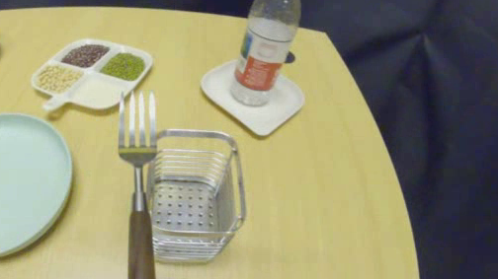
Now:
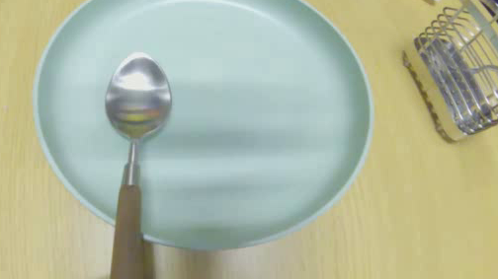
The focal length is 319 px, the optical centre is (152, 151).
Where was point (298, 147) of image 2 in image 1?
[13, 229]
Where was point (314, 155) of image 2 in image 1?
[18, 235]
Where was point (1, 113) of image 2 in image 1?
out of view
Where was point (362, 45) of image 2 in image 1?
[119, 175]
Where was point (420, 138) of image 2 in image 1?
[123, 250]
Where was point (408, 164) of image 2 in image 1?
[95, 263]
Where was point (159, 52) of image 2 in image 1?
out of view
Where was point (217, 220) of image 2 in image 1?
out of view
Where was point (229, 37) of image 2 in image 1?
[20, 161]
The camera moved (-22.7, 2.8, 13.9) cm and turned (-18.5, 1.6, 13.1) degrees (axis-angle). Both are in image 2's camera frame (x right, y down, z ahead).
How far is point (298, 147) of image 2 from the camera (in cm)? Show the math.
Match in image 1: (13, 229)
Lens distortion: too large to triangulate
Depth by eye ≈ 17.6 cm
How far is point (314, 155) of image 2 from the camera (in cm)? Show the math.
Match in image 1: (18, 235)
Lens distortion: too large to triangulate
Depth by eye ≈ 17.2 cm
